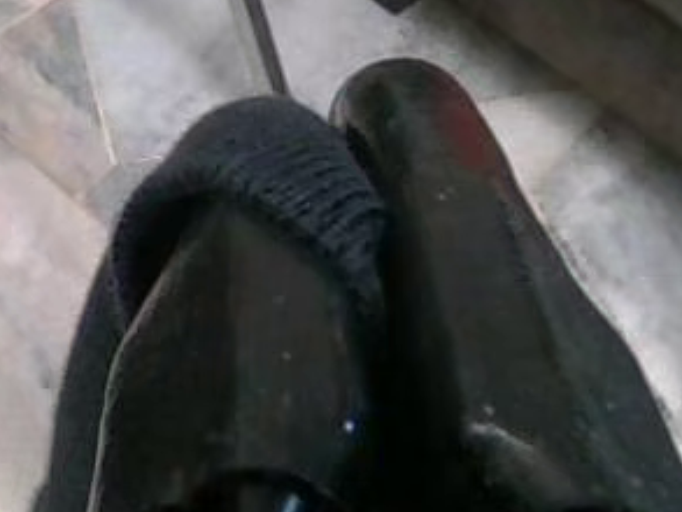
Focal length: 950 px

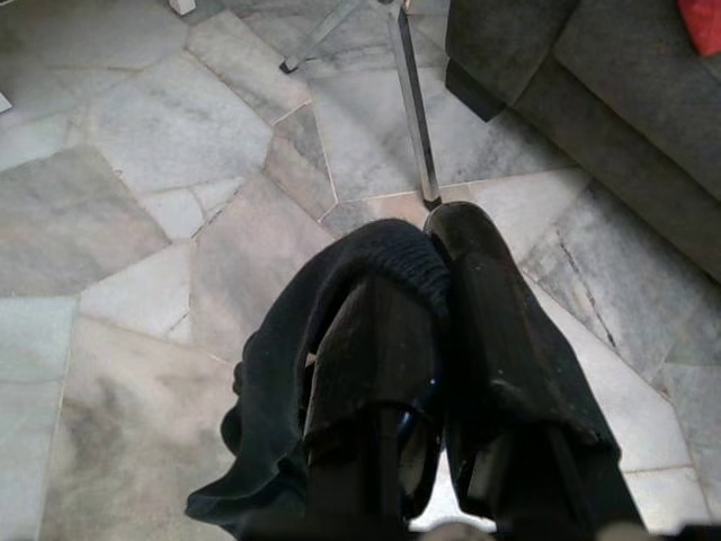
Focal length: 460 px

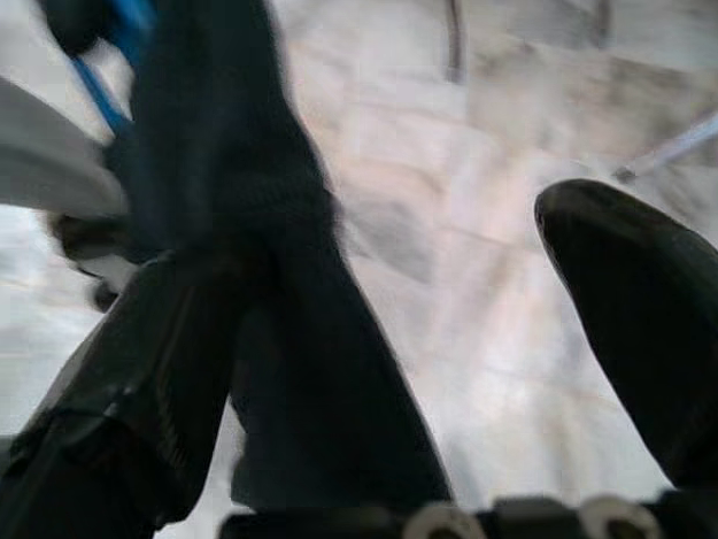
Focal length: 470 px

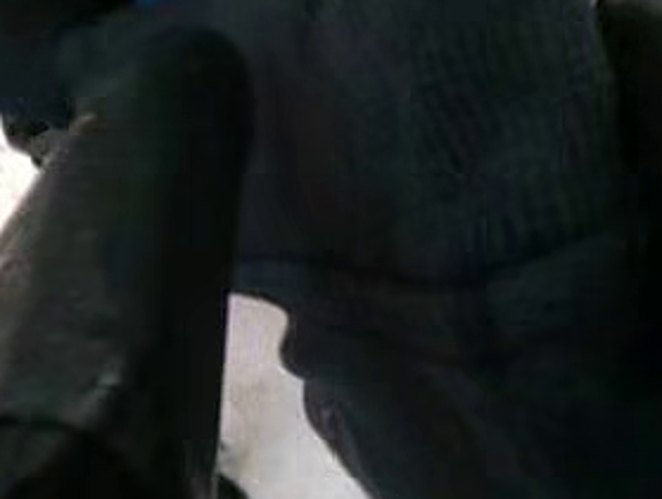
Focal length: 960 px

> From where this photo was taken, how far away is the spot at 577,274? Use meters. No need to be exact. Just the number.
0.08
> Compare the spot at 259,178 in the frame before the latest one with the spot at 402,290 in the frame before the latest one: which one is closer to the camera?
spot at 259,178 in the frame before the latest one
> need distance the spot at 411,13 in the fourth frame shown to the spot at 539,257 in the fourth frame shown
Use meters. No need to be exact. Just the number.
0.02
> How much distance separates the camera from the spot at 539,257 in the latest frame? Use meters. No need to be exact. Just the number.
0.08
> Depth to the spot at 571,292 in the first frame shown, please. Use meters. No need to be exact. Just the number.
0.07
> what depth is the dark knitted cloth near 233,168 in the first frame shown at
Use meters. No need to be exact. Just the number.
0.07
